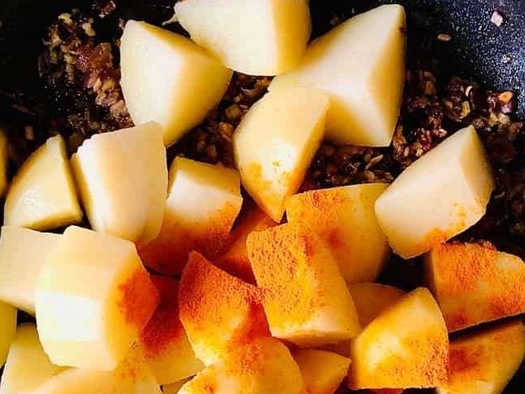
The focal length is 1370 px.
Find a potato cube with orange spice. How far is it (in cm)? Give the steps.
Position in the image: (92, 299)
Edges: (82, 368), (101, 234)
Span in pixels = √((101 - 82)² + (368 - 234)²) = 135 px
Actual span ≈ 4.0 cm
Distance = focal length × actual span / span in pixels = 1370 × 4.0 / 135 = 40.6 cm
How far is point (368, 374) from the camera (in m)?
0.427
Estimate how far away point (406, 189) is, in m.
0.433
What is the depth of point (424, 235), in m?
0.435
